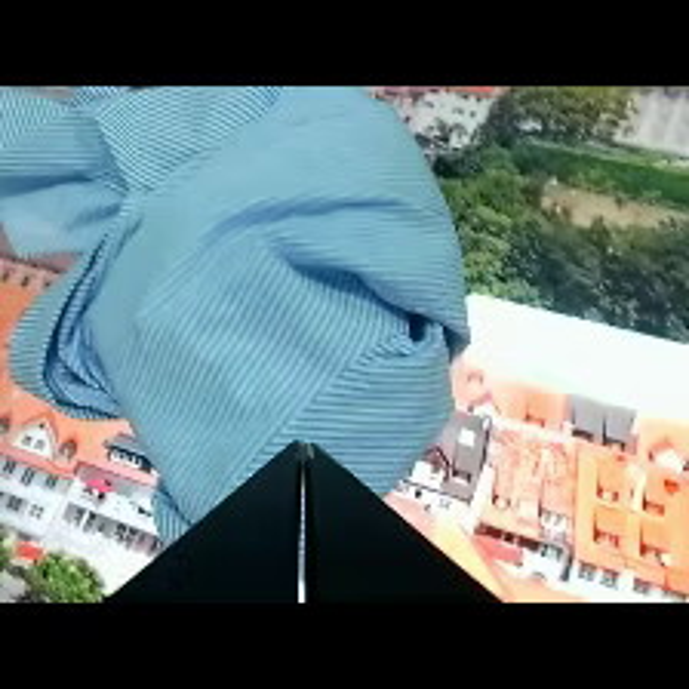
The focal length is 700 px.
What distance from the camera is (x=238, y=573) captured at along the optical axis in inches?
4.40

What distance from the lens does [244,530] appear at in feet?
0.41

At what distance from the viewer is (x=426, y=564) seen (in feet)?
0.36

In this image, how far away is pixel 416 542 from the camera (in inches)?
4.67

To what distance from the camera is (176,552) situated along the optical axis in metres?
0.12

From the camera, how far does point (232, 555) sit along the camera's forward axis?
0.12 meters

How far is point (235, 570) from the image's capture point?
0.11m
